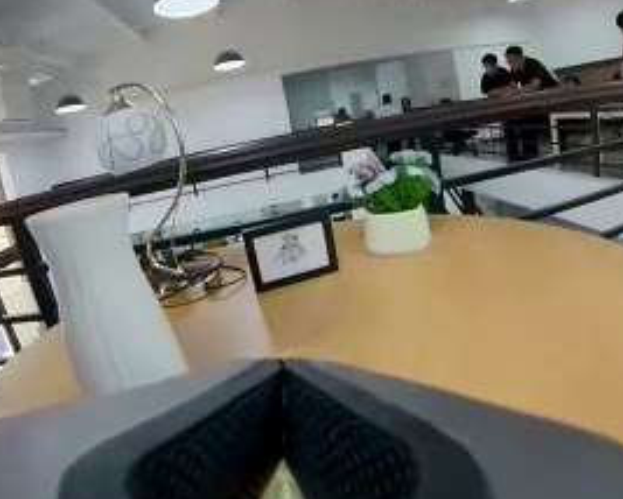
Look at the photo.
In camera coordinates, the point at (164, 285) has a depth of 63.7 cm.
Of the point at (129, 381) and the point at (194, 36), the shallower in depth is the point at (129, 381).
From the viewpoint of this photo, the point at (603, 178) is 259.5 cm away.
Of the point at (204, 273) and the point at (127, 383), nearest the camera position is the point at (127, 383).
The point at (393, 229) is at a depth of 62.5 cm.
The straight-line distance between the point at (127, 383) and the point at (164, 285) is 41.5 cm.
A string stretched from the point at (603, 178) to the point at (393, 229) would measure 317.2 cm.
